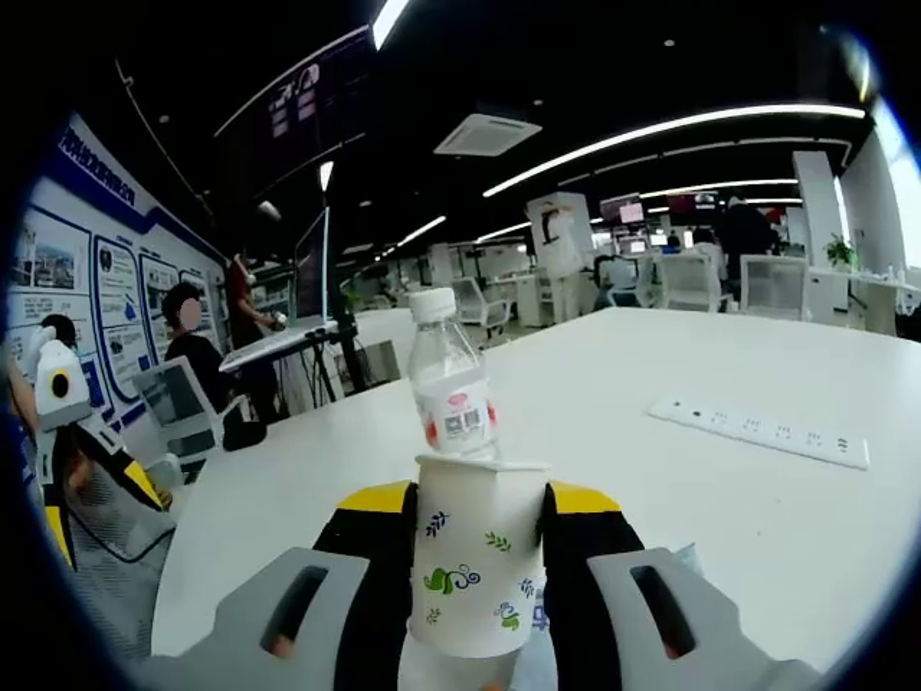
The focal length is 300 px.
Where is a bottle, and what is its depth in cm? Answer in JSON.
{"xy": [449, 380], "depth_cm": 20.3}
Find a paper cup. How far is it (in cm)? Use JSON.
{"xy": [478, 546], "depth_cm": 8.3}
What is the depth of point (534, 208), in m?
4.919
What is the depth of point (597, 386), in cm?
41.3
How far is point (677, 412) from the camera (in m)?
0.292
